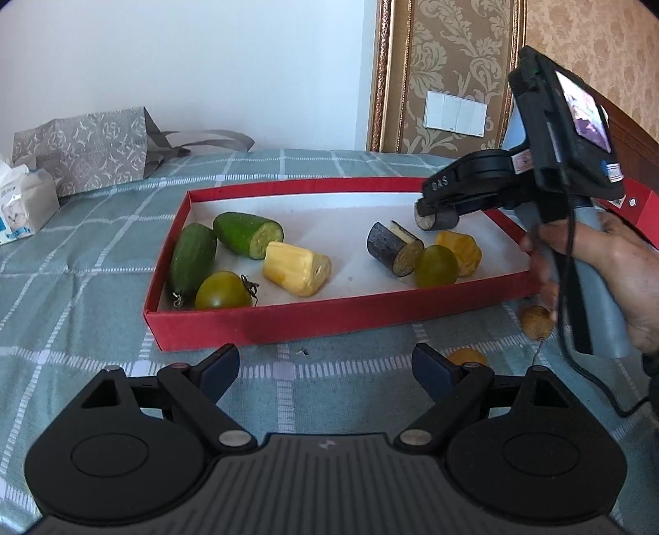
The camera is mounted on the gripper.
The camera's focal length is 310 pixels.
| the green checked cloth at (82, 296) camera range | 20 cm |
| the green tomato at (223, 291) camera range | 17 cm |
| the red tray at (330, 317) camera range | 18 cm |
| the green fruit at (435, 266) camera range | 21 cm |
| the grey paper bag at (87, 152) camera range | 35 cm |
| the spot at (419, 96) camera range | 59 cm |
